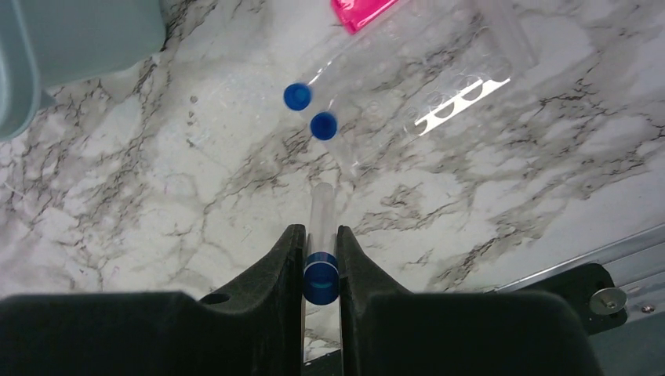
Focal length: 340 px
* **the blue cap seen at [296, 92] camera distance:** 16 cm
